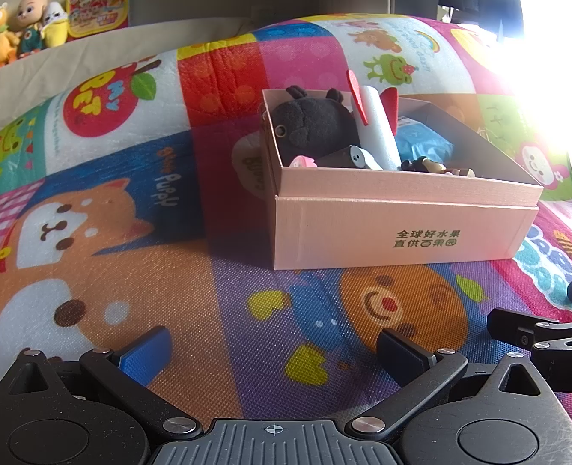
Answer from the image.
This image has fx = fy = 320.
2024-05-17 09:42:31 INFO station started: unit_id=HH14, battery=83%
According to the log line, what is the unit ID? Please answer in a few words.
HH14
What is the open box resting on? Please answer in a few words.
A colorful patterned fabric
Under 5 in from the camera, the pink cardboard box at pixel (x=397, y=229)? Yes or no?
No
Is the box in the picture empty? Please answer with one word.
No
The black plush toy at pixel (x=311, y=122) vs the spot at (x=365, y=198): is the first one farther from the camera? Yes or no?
Yes
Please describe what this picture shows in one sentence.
A black gripper is positioned in front of an open pink box of assorted items, including a black plush toy, which rests on a colorful fabric printed with cartoon animals.
